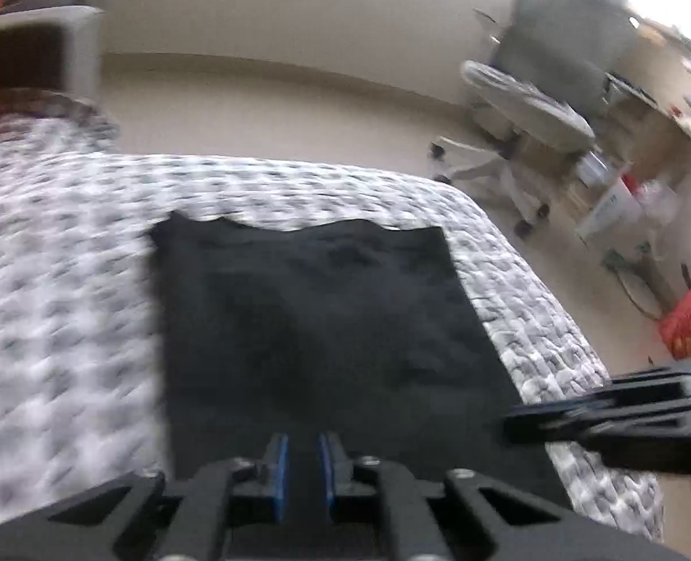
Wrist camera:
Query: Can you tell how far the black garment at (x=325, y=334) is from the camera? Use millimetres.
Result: The black garment at (x=325, y=334) sits 267 mm from the camera.
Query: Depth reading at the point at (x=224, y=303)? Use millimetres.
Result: The depth of the point at (x=224, y=303) is 262 mm.
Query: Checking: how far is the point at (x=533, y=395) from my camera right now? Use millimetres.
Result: The point at (x=533, y=395) lies at roughly 311 mm from the camera.
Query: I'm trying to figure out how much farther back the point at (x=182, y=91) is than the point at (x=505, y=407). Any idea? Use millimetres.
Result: Measured from the camera, the point at (x=182, y=91) sits behind the point at (x=505, y=407) by 1316 mm.
